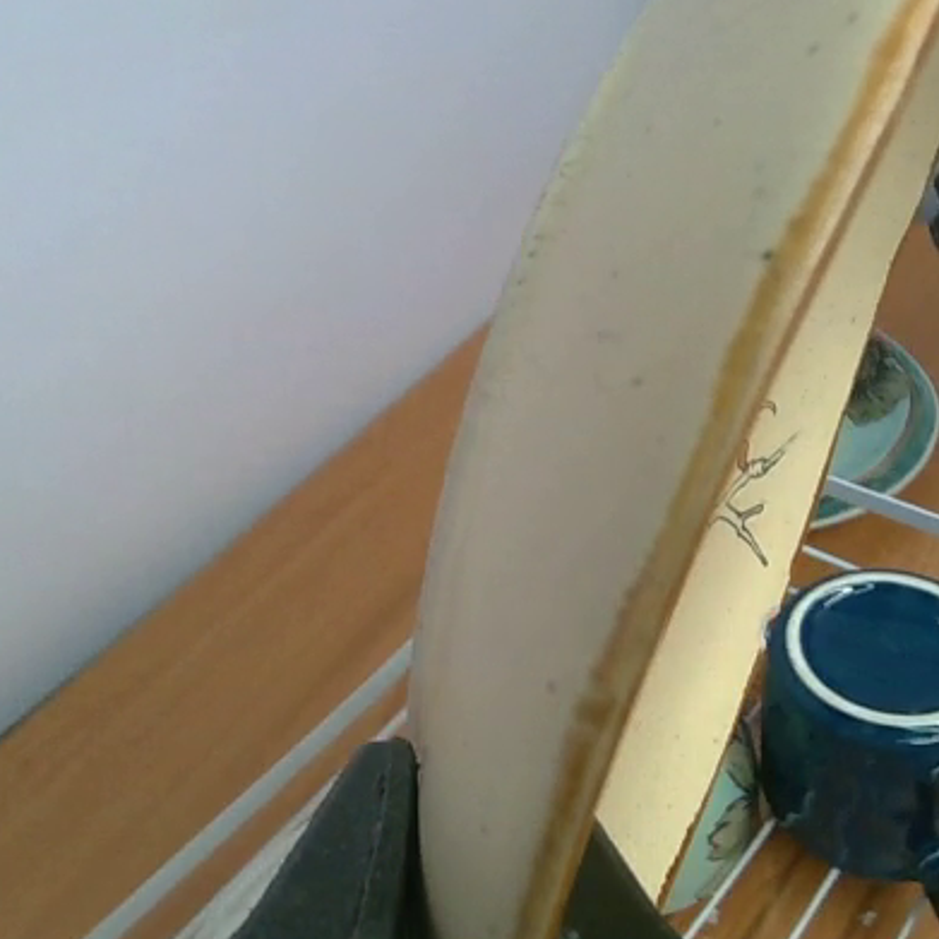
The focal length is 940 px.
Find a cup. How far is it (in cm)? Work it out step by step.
Position in the image: (889, 673)
Endpoints: (882, 878), (897, 571)
Apparent size = √((897 − 882)² + (878 − 571)²) = 307 px
Physical size ≈ 11.5 cm
Distance from the camera = focal length × physical size / apparent size = 940 × 11.5 / 307 = 35.2 cm
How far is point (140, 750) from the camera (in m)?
0.51
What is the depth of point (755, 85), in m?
0.06
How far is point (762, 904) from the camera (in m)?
0.38
